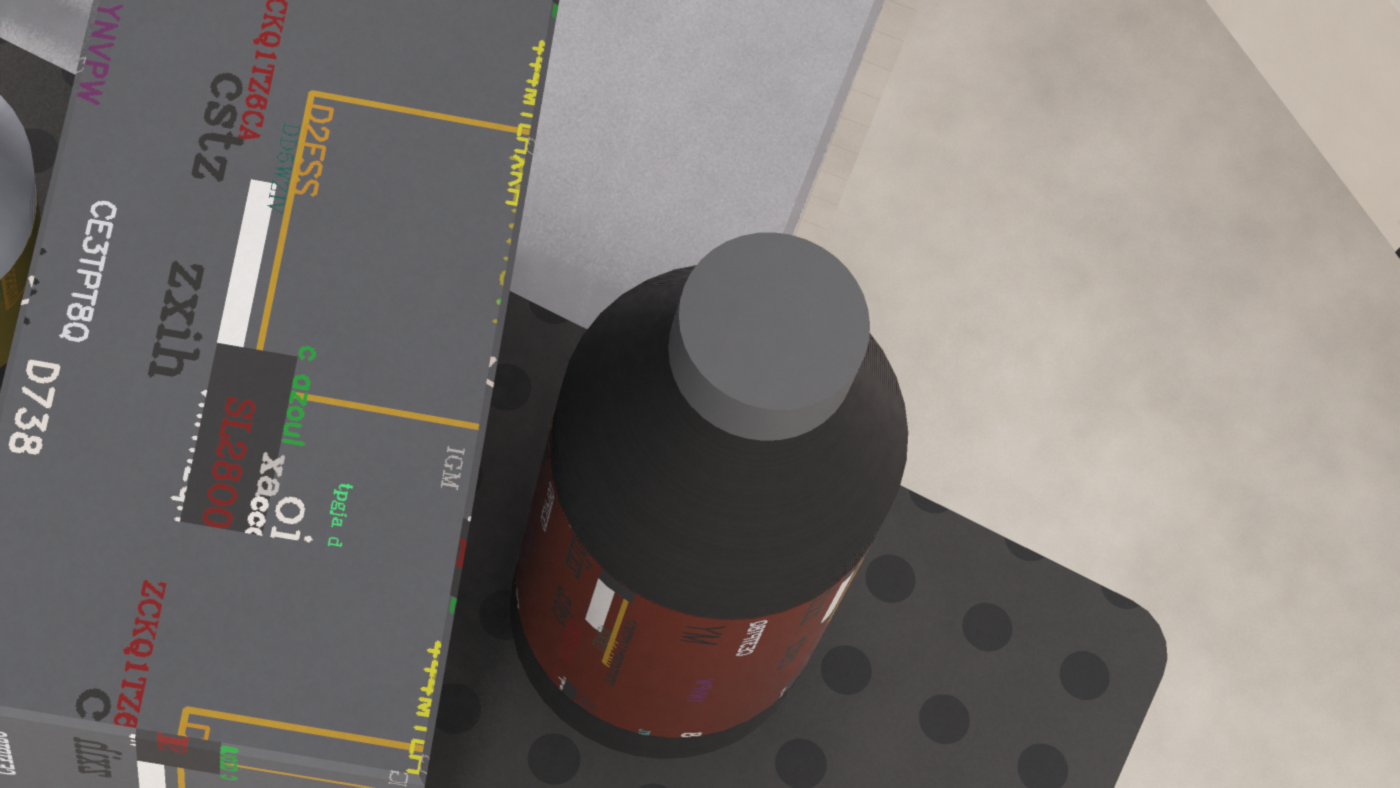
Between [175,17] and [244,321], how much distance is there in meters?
0.037

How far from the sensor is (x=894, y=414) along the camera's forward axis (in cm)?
54.1

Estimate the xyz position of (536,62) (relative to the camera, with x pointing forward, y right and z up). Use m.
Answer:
(0.364, -0.018, 0.037)

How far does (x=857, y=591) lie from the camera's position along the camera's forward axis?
64.2 cm

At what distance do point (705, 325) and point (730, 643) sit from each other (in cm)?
7.8

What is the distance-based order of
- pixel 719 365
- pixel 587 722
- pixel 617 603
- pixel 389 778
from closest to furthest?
1. pixel 389 778
2. pixel 719 365
3. pixel 617 603
4. pixel 587 722

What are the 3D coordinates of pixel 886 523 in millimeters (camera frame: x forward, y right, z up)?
(648, 37, -26)

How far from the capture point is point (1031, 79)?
1.657 meters

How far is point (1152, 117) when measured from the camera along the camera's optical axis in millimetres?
1658

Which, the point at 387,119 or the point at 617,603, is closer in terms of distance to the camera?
the point at 387,119

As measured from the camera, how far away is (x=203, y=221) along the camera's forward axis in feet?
1.151

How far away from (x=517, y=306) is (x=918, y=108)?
1.005 meters

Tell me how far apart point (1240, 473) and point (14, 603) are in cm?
130.1

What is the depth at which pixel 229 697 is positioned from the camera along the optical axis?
331mm

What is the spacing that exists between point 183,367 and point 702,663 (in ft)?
0.771

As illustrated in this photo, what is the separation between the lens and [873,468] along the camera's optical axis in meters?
0.533

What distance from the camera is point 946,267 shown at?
5.282 ft

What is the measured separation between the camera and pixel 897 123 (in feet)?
5.370

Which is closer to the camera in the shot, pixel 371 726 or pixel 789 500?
pixel 371 726

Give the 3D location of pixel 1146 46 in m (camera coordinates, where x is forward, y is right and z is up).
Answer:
(1.673, 0.230, 0.179)

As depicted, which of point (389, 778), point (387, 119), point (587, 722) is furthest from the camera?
point (587, 722)

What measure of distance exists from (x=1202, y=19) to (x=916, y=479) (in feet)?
1.007
